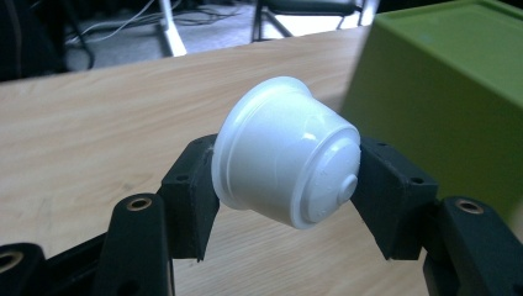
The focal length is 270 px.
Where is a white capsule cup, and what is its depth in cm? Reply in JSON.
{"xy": [285, 157], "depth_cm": 8.0}
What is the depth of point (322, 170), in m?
0.08
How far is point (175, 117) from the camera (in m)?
0.28
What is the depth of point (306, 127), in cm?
8.1
